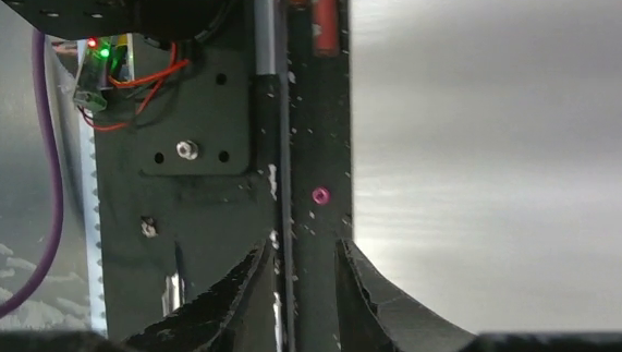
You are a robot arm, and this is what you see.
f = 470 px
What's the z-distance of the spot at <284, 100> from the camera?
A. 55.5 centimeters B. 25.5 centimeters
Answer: B
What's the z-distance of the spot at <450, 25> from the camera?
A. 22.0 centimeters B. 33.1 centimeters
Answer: A
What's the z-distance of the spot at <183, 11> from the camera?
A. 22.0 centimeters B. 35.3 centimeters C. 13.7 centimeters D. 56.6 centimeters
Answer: A
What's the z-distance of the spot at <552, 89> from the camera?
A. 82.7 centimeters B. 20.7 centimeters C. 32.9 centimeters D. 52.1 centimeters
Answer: B
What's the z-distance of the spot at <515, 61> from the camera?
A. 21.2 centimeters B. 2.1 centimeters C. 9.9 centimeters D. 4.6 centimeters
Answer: A
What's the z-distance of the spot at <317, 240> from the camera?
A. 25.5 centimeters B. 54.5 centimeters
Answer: A
